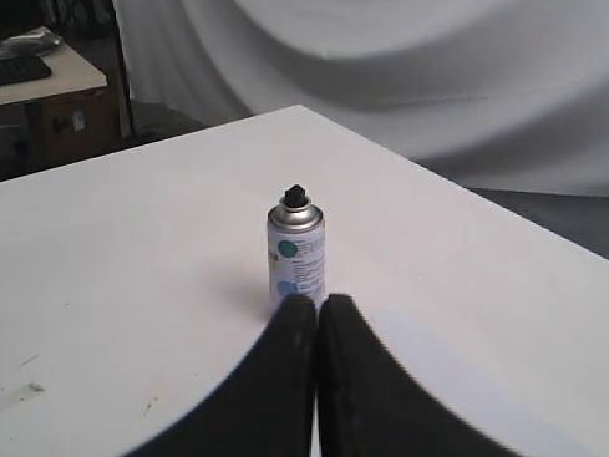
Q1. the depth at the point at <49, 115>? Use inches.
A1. About 95 inches.

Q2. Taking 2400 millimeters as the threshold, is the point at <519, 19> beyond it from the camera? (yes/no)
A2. no

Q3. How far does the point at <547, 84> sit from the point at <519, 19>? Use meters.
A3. Estimated: 0.11 meters.

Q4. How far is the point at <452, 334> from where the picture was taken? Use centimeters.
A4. Maybe 65 centimeters.

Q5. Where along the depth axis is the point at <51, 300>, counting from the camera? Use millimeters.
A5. The camera is 705 millimeters from the point at <51, 300>.

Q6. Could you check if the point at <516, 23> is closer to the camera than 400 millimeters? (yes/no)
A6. no

